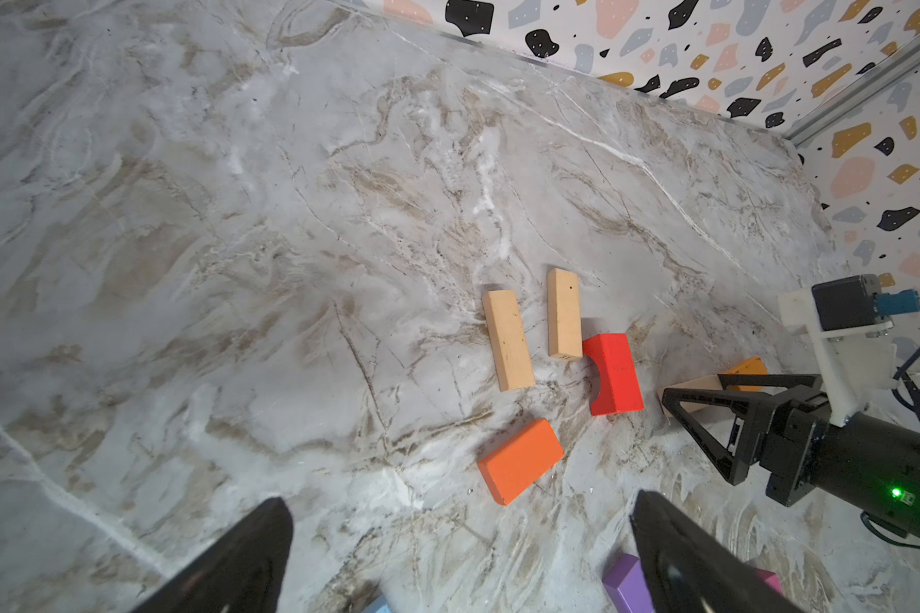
Is the purple cube near 623,581 most distant from the right or left edge of the photo?
Left
Which way should the gripper drift, left or right, to bump into the purple cube near 623,581?
Right
